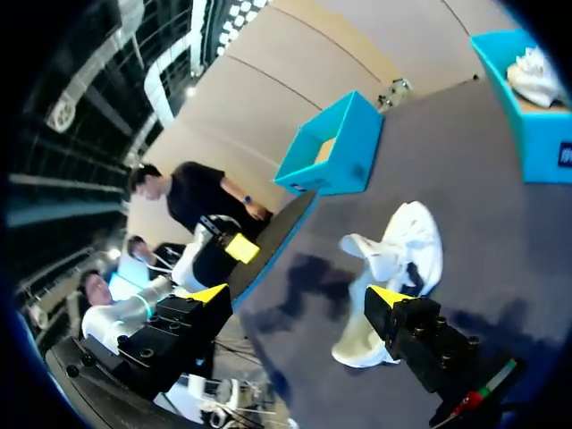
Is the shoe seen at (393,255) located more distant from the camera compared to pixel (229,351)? No.
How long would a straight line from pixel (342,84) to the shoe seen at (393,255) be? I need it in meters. Best guess: 2.222 m.
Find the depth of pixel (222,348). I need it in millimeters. Depth: 883 mm.
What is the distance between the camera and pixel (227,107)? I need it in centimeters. Somewhere near 156.8 cm.
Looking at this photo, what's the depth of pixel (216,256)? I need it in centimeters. Pixel (216,256) sits about 27.3 cm away.
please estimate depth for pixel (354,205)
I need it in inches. Around 19.6 in.
